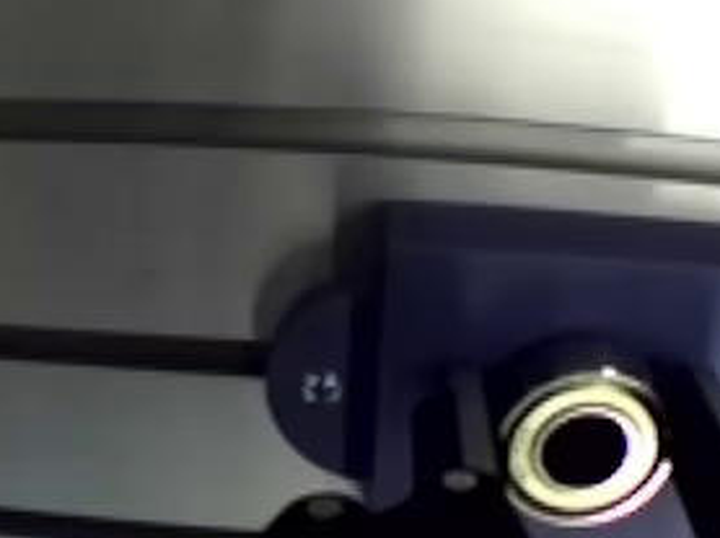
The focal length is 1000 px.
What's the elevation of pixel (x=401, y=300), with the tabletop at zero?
about 2.4 centimetres
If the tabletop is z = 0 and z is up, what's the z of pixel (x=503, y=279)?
about 2.4 centimetres
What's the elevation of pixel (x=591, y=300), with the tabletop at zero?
about 2.4 centimetres
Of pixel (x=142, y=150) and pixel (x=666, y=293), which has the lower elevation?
pixel (x=142, y=150)
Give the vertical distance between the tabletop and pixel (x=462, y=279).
about 2.4 centimetres
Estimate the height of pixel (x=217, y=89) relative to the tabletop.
about 0.0 centimetres
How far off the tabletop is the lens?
about 18.3 centimetres
